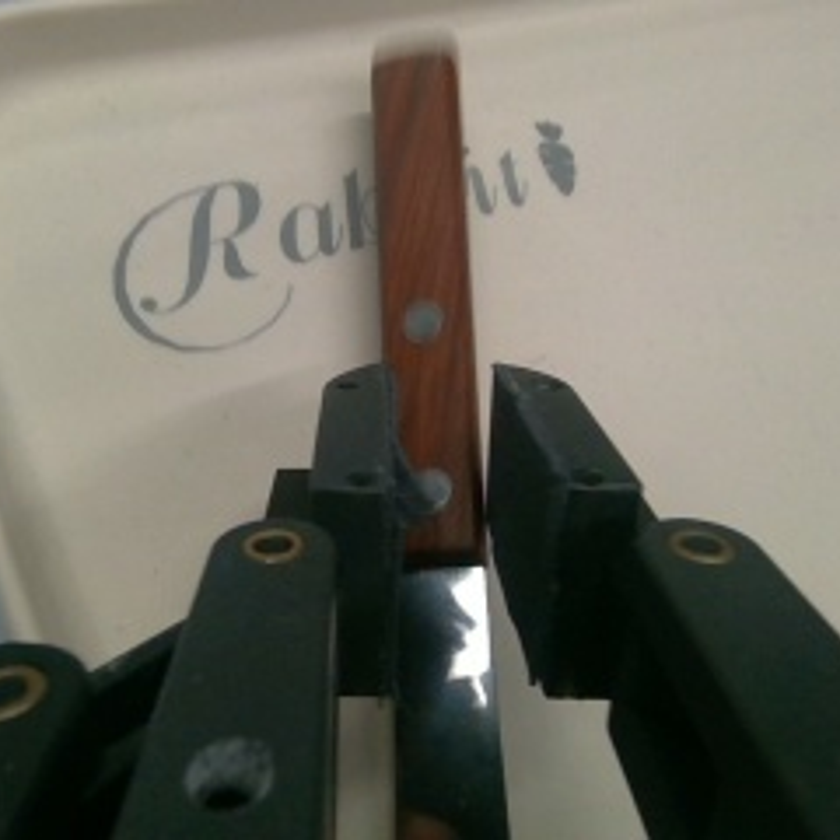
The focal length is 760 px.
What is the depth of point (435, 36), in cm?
16.7
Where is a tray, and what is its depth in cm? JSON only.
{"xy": [792, 271], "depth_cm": 16.3}
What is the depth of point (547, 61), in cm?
17.4
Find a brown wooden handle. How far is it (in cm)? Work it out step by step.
Location: (418, 110)
Endpoints: (384, 311), (471, 305)
Size in the image = √((471 − 384)² + (311 − 305)²) = 87 px
True size ≈ 1.2 cm
Distance from the camera = focal length × true size ÷ size in the image = 760 × 1.2 ÷ 87 = 10.5 cm
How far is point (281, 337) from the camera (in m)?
0.127
